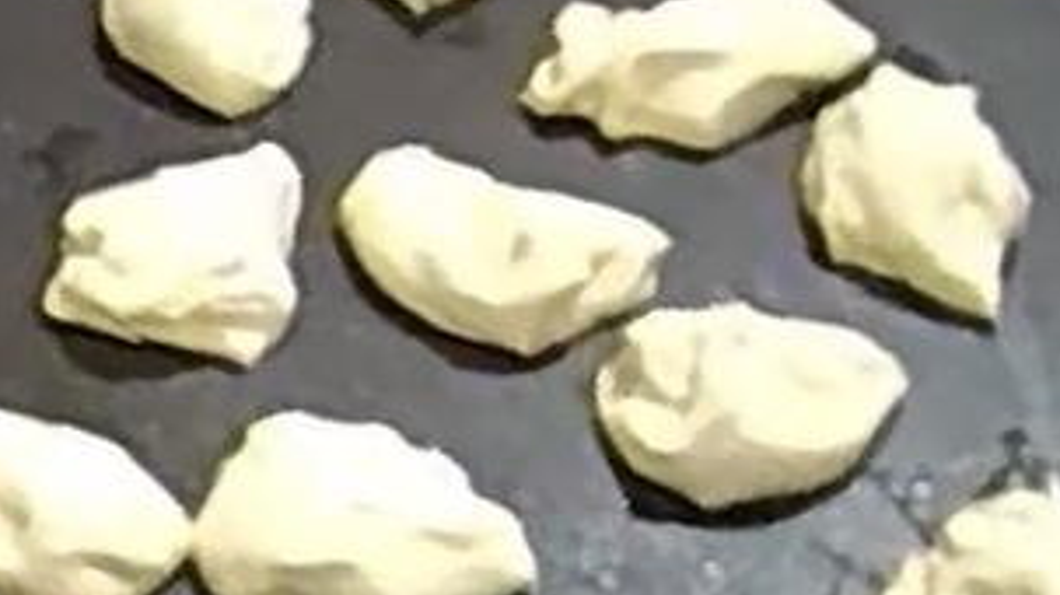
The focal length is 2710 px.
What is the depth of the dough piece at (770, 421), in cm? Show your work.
Edges: (591, 395), (905, 395)
Actual size: about 8.0 cm
Size in pixels = 905 - 591 = 314 px
Depth = focal length * actual size / size in pixels = 2710 * 8.0 / 314 = 69.0 cm
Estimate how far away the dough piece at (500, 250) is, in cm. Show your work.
Edges: (336, 205), (646, 303)
Actual size: about 8.8 cm
Size in pixels = sqrt((646 - 336)^2 + (303 - 205)^2) = 325 px
Depth = focal length * actual size / size in pixels = 2710 * 8.8 / 325 = 73.4 cm
